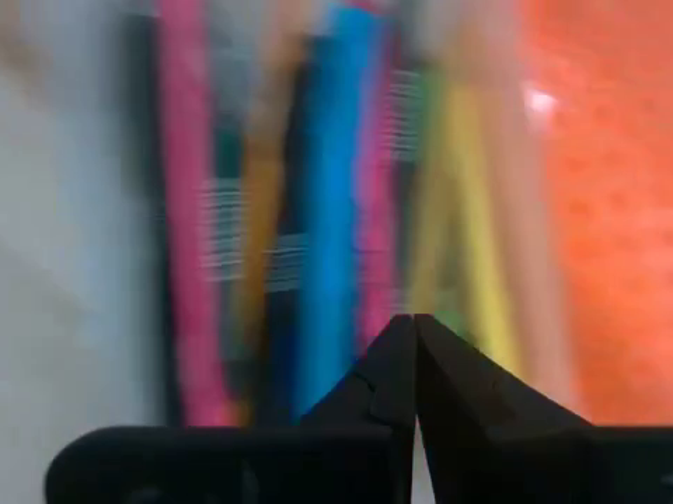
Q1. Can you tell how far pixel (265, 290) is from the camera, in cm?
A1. About 16.2 centimeters.

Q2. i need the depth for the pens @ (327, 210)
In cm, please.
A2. 15.9 centimeters from the camera.

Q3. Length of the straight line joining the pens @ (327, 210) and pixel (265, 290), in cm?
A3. It comes to 3.5 centimeters.

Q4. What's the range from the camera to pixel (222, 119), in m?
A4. Roughly 0.166 meters.

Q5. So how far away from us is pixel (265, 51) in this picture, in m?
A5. Roughly 0.167 meters from the viewpoint.

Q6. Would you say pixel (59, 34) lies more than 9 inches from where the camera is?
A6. no

